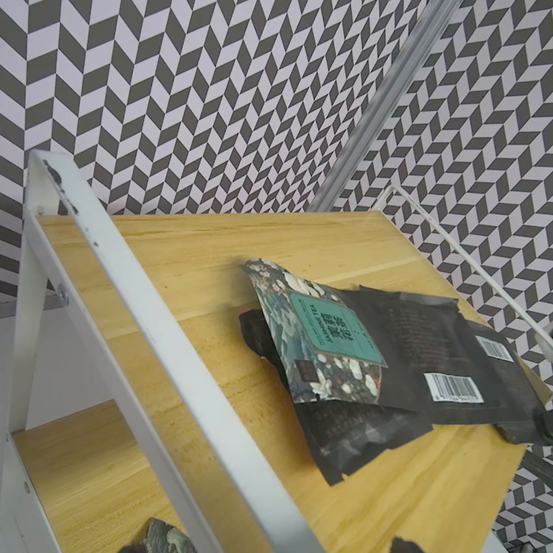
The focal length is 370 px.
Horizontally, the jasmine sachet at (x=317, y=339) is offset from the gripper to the right.
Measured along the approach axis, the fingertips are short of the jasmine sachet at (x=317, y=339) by 8.6cm.
